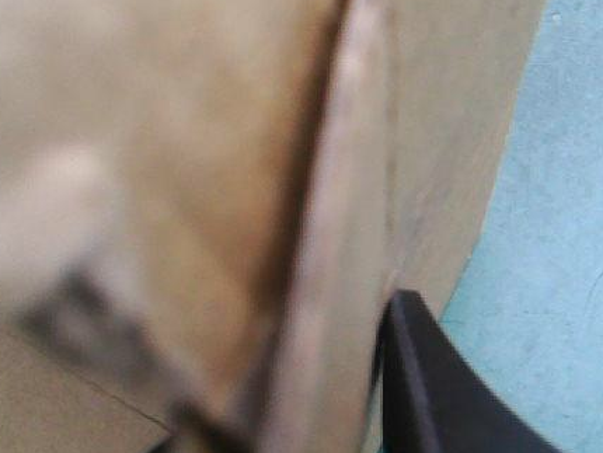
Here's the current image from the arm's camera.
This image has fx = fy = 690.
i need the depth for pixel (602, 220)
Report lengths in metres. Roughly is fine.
0.22 metres from the camera.
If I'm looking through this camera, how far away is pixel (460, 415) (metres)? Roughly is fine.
That's 0.08 metres.
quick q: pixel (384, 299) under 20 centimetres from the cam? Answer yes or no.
Yes
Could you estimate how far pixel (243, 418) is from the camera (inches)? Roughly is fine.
Close to 3 inches.
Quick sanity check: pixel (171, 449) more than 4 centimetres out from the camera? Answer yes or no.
Yes
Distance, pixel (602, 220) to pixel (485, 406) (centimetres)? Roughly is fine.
Straight line: 15 centimetres.
